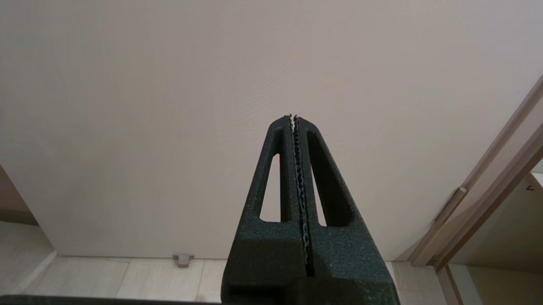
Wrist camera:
The nearer to the camera, of pixel column 479, row 80 and pixel column 229, row 234, is pixel column 479, row 80.
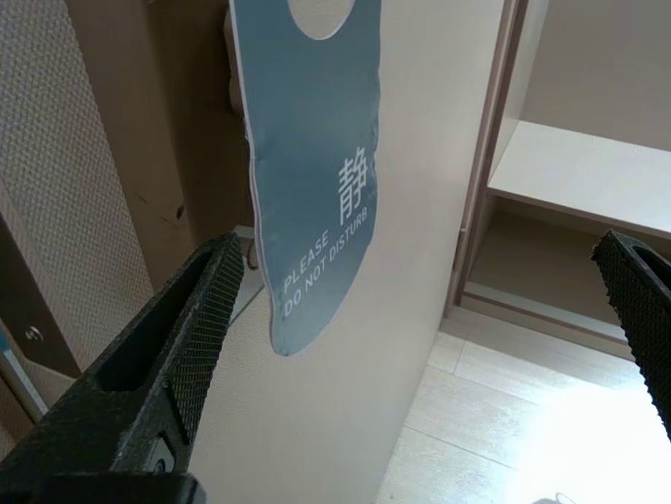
The nearer to the camera, of pixel column 593, row 447 and pixel column 503, row 368, is pixel column 593, row 447.
